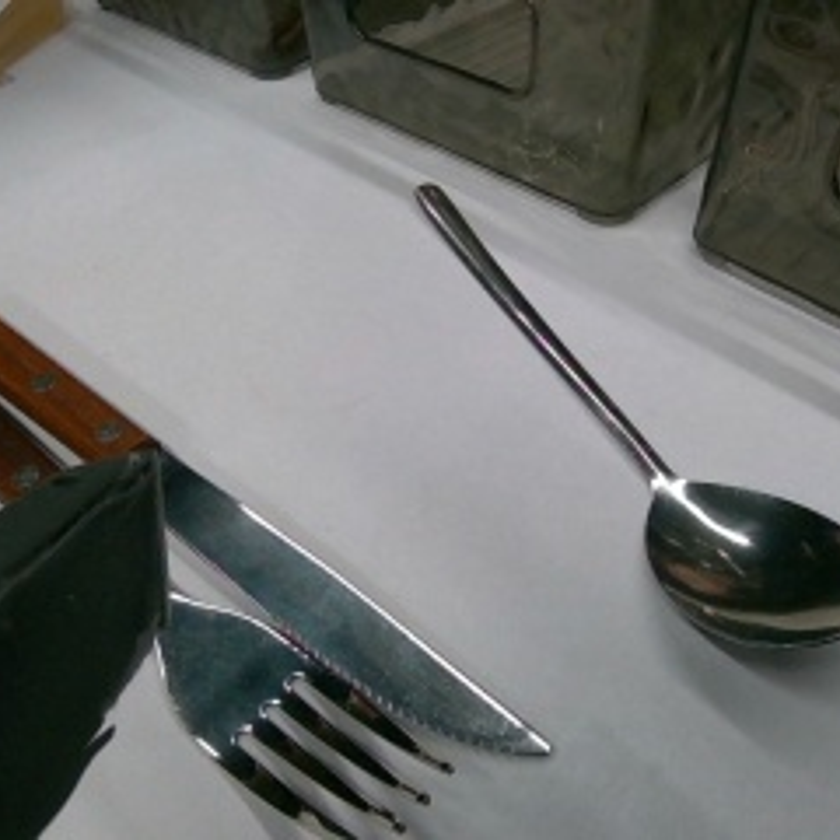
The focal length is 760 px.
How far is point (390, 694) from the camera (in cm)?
13.7
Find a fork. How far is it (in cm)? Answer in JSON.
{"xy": [271, 712], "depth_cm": 13.6}
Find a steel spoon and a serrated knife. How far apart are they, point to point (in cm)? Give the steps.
Steel spoon: at (761, 561), depth ≈ 14.3 cm
Serrated knife: at (323, 614), depth ≈ 14.9 cm
Offset in the image plane ≈ 8.4 cm
Depth offset = 14.9 − 14.3 = 0.6 cm
Total distance = √(offset in the image plane² + depth offset²) = √(8.4² + 0.6²) = 8.4 cm
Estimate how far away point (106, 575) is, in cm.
7.3
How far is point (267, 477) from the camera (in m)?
0.174
